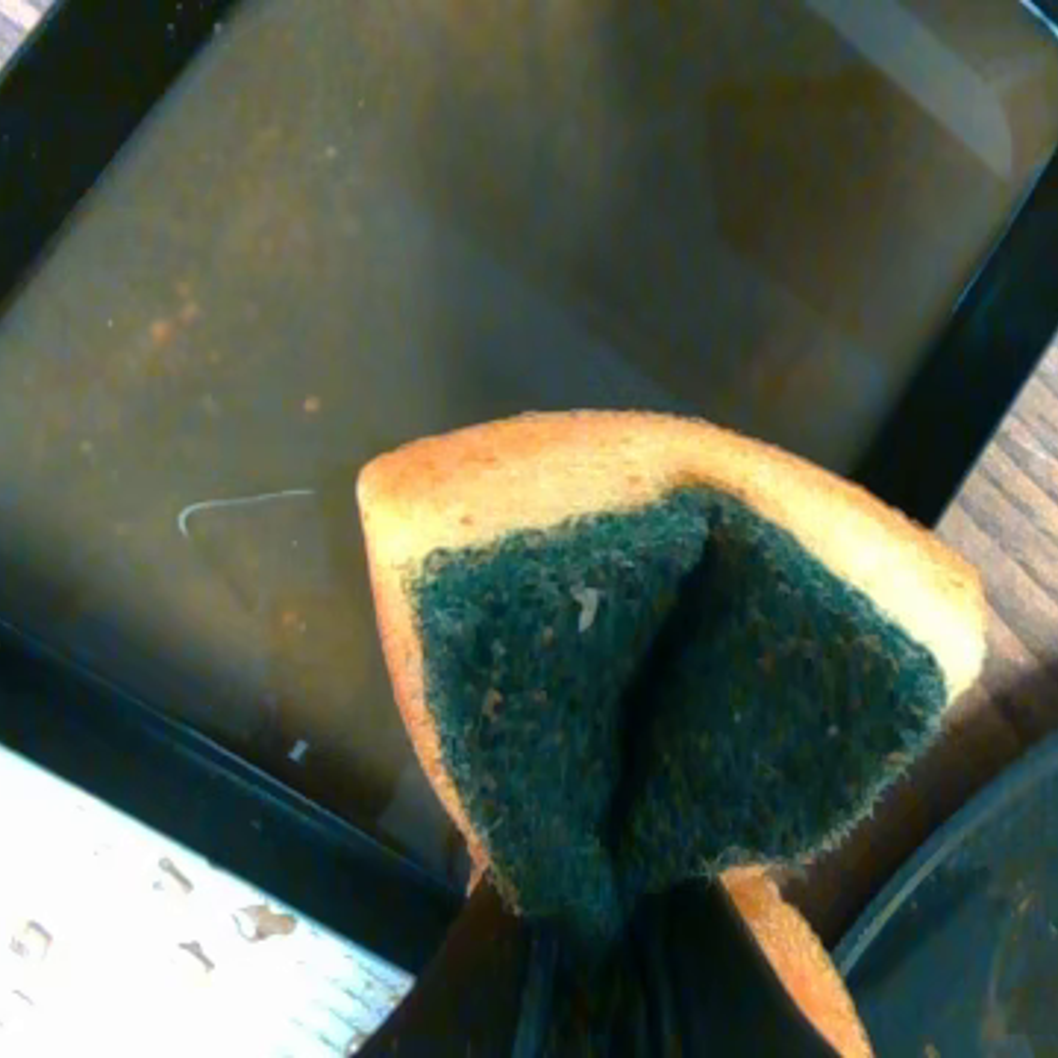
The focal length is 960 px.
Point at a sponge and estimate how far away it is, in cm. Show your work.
Location: (683, 636)
Opposite edges: (555, 920), (733, 437)
Size in pixels = sqrt((733 - 555)^2 + (920 - 437)^2) = 515 px
Actual size ≈ 4.1 cm
Depth = focal length * actual size / size in pixels = 960 * 4.1 / 515 = 7.6 cm
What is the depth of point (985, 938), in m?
0.247
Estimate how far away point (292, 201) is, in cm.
20.3
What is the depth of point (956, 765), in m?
0.247
